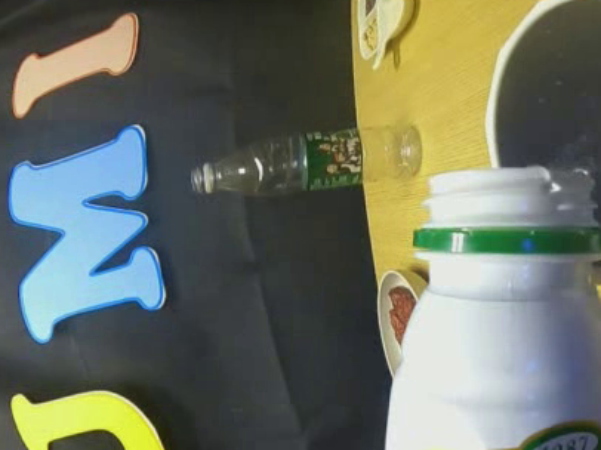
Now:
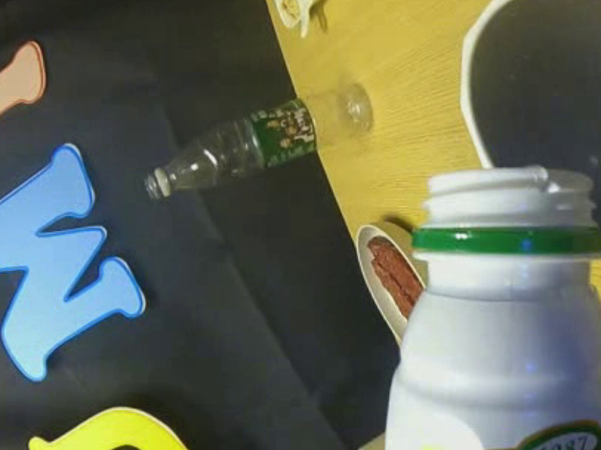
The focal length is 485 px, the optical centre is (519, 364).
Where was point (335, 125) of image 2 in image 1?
[383, 162]
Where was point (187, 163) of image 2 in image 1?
[236, 166]
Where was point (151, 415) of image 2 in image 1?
[139, 408]
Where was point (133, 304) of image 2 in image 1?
[153, 297]
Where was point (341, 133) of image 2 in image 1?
[387, 172]
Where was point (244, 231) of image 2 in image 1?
[277, 255]
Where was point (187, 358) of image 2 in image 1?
[189, 364]
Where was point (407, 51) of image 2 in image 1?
[465, 99]
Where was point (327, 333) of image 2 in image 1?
[332, 373]
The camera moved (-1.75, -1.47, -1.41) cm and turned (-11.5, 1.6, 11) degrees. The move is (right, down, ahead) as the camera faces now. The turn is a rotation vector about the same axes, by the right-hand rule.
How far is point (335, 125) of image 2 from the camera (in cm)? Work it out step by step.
Match in image 1: (383, 162)
Lens distortion: too large to triangulate
Depth by eye: about 36.9 cm
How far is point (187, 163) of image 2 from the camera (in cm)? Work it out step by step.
Match in image 1: (236, 166)
Lens distortion: too large to triangulate
Depth by eye: about 31.1 cm
